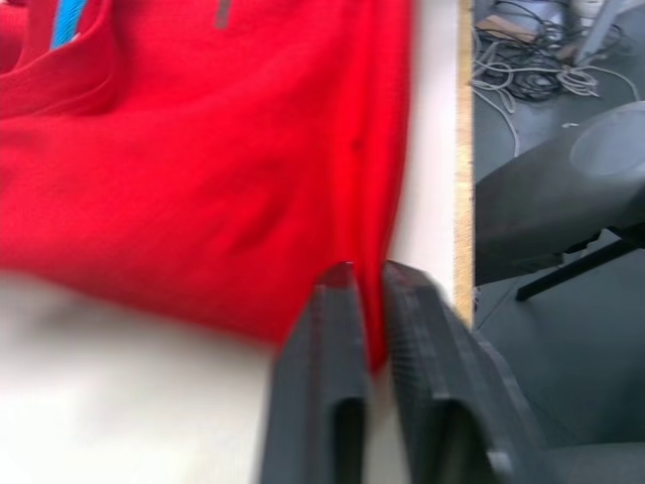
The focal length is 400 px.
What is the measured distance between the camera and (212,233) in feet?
0.33

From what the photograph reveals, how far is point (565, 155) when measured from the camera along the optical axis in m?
0.31

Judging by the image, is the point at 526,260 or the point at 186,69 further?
the point at 526,260

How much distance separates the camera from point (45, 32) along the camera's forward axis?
0.472 ft

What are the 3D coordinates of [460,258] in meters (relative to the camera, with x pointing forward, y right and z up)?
(0.122, 0.042, -0.005)

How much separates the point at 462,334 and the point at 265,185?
0.07 metres

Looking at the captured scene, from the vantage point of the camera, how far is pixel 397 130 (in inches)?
4.73

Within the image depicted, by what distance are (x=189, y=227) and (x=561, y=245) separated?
31.8 centimetres

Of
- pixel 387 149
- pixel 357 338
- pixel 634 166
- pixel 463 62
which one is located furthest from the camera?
pixel 634 166

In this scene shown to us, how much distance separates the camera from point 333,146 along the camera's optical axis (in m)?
0.12

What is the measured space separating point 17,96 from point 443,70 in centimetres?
16.0

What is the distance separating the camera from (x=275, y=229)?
0.11 meters

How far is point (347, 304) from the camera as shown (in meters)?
0.07

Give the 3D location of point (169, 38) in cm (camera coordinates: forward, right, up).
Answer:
(15.1, -5.9, 7.8)

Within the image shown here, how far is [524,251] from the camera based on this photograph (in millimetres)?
346

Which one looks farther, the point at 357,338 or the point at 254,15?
the point at 254,15

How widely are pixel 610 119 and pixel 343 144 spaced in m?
0.29
